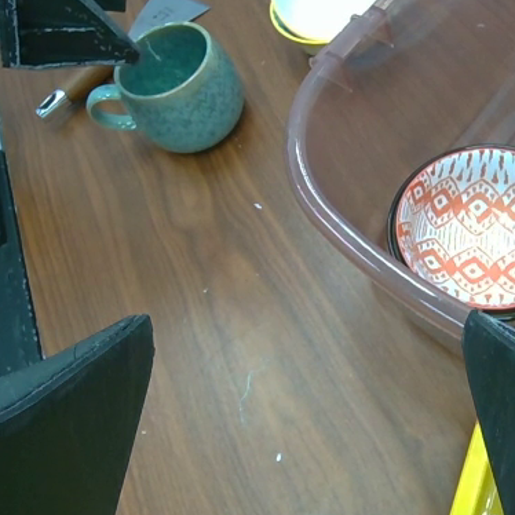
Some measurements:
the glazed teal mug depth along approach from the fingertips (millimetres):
313
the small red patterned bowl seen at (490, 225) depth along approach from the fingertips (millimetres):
190
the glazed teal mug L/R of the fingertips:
left
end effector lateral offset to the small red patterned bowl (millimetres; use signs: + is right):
132
